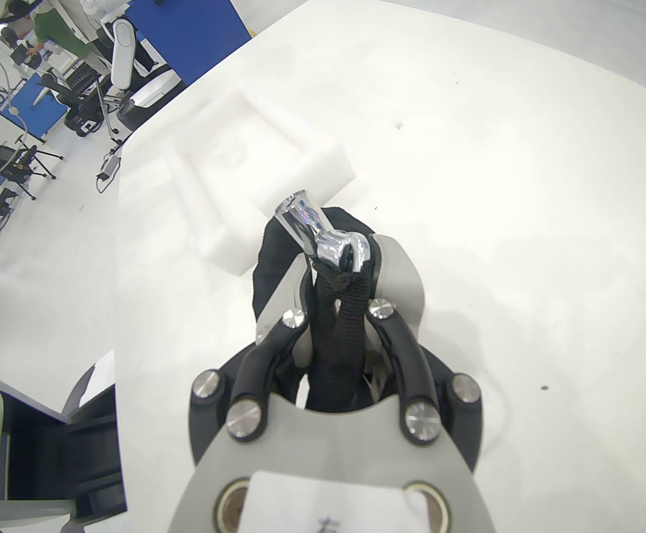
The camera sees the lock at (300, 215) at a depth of 10 centimetres.
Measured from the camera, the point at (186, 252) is 29 centimetres away.
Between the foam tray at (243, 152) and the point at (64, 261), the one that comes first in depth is the foam tray at (243, 152).
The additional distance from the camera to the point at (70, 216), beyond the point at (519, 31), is 190 centimetres.
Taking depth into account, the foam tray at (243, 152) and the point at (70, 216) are 295 centimetres apart.
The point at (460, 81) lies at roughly 24 centimetres from the camera.
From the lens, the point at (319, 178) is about 22 centimetres away.
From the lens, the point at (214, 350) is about 22 centimetres away.
